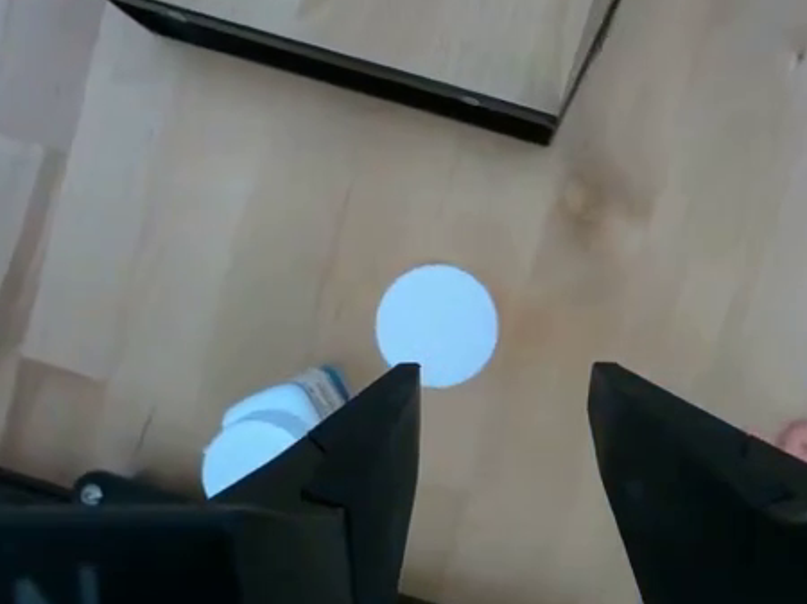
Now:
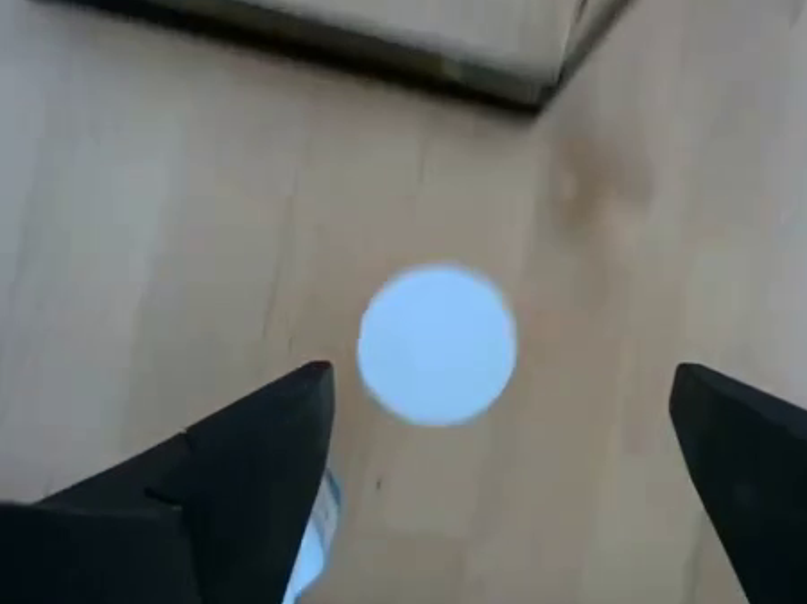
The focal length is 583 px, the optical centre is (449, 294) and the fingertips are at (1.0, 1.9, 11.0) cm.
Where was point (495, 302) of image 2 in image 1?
[486, 295]
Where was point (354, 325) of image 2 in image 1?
[383, 305]
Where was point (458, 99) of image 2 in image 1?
[481, 128]
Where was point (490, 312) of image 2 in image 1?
[479, 303]
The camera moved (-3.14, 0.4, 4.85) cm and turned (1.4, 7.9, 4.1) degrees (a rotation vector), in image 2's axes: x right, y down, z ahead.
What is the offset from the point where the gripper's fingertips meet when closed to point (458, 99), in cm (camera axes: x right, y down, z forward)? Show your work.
Match in image 1: (481, 128)
Lens distortion: small
With the camera's turn undone = (481, 128) rotated by (-1.4, -7.9, -4.1) degrees = (389, 144)
Parallax in x = 389 − 458 = -69 px
Pixels from centre = 389 − 449 = -60 px
Depth = (focal length × move right − pixels from centre × move ahead) / parallax = (583 × (-3.14) − (-60) × 4.85) / (-69) = (-1830.62 − (-291)) / (-69) = -1539.62 / (-69) = 22.3 cm
Right of the camera = (x − centre x) × depth / focal length = (458 − 449) × 22.3 / 583 = 0.3 cm
Down from the camera = (y − centre y) × depth / focal length = (99 − 294) × 22.3 / 583 = -7.5 cm
Offset = (right, down, depth) − fingertips = (0.3, -7.5, 22.3) − (1.0, 1.9, 11.0) = (-0.7, -9.4, 11.3) cm
Is that point where the fingertips would close? no
